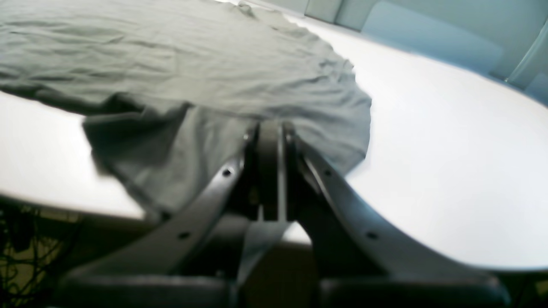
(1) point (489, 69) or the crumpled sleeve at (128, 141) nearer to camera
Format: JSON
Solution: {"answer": "crumpled sleeve at (128, 141)"}
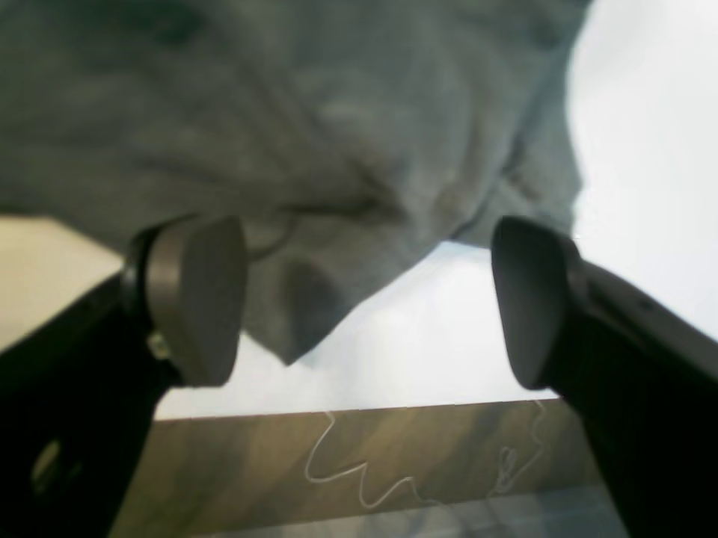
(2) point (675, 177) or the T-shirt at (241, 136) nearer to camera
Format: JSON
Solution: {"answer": "T-shirt at (241, 136)"}
